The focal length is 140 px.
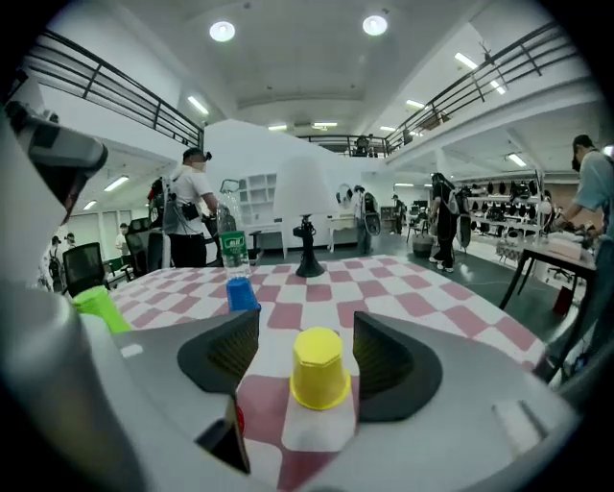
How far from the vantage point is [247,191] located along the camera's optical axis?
2.812 metres

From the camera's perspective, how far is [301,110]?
463.5 centimetres

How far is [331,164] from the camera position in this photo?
291.3 centimetres

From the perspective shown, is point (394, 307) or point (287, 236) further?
point (287, 236)

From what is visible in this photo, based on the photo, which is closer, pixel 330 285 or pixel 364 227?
pixel 330 285

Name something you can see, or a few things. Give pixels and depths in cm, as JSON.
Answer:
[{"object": "yellow cup", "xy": [320, 367], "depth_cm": 9.6}]

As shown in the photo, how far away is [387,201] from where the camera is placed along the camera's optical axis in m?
5.053

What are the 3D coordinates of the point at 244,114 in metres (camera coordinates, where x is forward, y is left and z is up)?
(4.353, 2.384, 4.963)

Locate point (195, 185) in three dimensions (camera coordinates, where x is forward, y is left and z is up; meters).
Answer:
(0.944, 0.868, 0.439)

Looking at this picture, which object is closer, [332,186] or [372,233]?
[372,233]

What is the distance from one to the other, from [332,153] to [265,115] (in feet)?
14.052

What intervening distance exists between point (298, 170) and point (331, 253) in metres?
2.586

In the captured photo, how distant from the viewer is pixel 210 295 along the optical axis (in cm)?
35.2

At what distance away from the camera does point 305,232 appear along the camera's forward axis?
438 mm

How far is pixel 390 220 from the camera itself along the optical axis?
508.6cm

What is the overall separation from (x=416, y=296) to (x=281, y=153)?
3242 mm

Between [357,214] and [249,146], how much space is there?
104.26 inches

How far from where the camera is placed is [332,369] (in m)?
0.098
